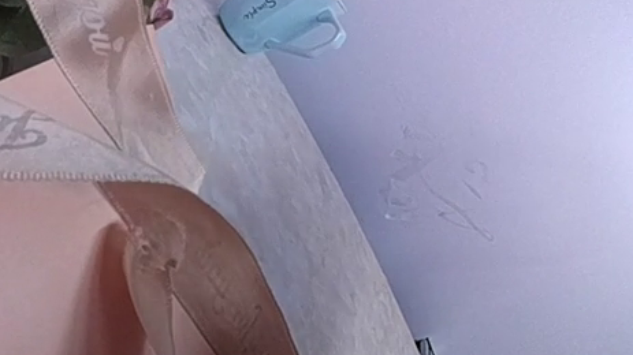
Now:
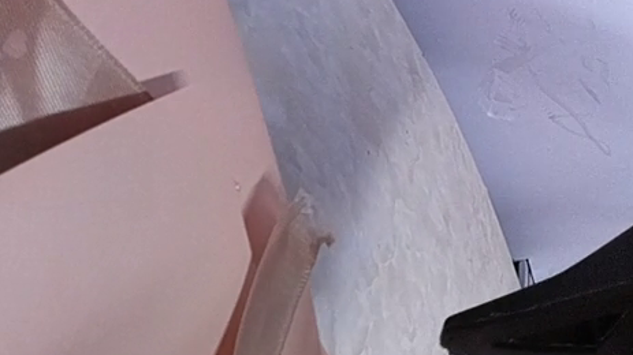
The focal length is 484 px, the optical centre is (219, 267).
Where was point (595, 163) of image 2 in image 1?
[480, 248]
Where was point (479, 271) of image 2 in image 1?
[382, 338]
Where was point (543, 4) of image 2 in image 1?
[431, 121]
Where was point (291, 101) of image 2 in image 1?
[240, 202]
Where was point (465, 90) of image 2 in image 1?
[366, 197]
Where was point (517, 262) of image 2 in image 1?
[418, 341]
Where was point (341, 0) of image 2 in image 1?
[269, 127]
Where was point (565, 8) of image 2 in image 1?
[450, 123]
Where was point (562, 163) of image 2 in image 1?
[451, 252]
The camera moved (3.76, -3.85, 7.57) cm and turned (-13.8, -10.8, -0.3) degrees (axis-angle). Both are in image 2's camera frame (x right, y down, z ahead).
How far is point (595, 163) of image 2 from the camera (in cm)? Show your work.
Match in image 1: (480, 248)
Lens distortion: too large to triangulate
Estimated depth ≈ 42.9 cm
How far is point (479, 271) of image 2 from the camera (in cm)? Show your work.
Match in image 1: (382, 338)
Lens distortion: too large to triangulate
Estimated depth ≈ 35.3 cm
